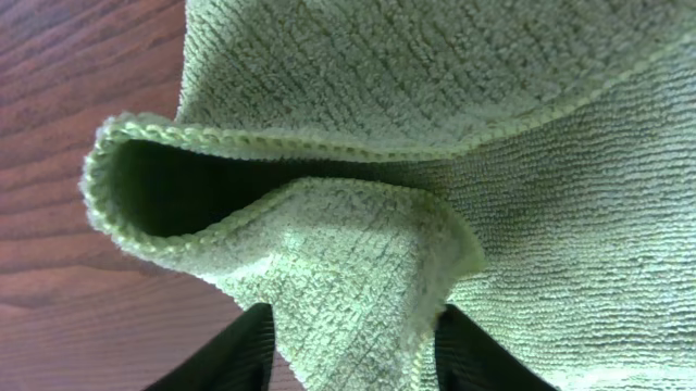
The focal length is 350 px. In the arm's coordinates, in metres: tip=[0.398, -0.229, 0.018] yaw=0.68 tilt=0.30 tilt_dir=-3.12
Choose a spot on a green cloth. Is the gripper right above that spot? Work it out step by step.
Green cloth: at (405, 135)
Where the gripper would land: (357, 295)
Error right in the image: about 0.011 m
Error up in the image: about 0.049 m
Image right, in the arm's axes = (cos(yaw), sin(yaw)) = (cos(0.68), sin(0.68)) = (0.778, 0.629)
Image up, in the arm's axes = (-sin(yaw), cos(yaw)) = (-0.629, 0.778)
Move = error right * image right + error up * image up = 0.011 * (0.778, 0.629) + 0.049 * (-0.629, 0.778) = (-0.022, 0.045) m
New position = tip + move = (0.398, -0.229) + (-0.022, 0.045) = (0.376, -0.184) m
Distance to move = sqrt((-0.022)^2 + 0.045^2) = 0.050 m
Lined up (within 0.02 m)? 0.050 >= 0.02, so no
